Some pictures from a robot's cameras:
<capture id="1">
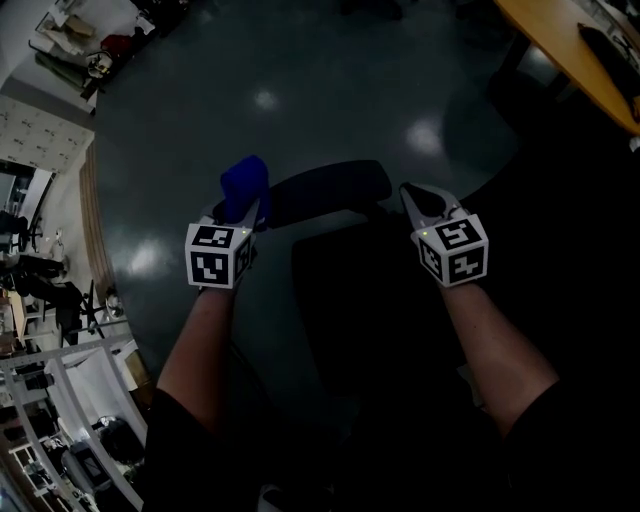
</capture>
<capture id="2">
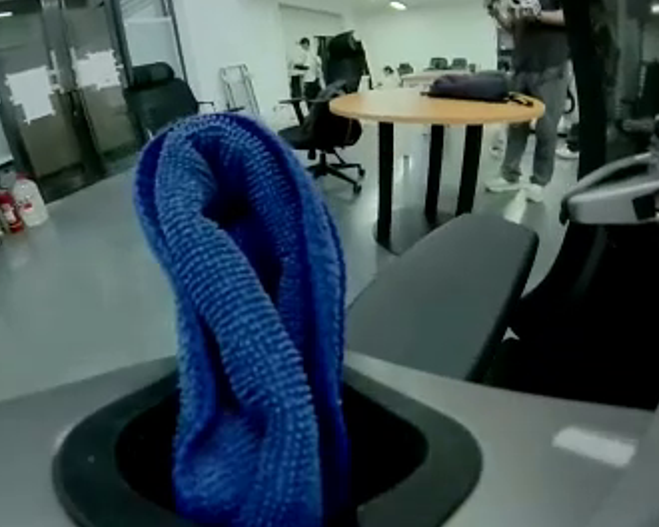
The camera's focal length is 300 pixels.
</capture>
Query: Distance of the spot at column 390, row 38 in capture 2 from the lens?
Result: 5.16 m from the camera.
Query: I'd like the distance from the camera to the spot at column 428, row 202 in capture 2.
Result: 1.92 m from the camera.
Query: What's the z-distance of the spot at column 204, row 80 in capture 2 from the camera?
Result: Depth: 3.33 m.
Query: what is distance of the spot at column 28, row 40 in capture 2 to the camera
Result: Approximately 1.48 m.
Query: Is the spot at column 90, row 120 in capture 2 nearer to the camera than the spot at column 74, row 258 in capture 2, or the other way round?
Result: It's the spot at column 74, row 258 in capture 2.
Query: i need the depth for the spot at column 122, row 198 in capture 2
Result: 2.29 m, roughly.
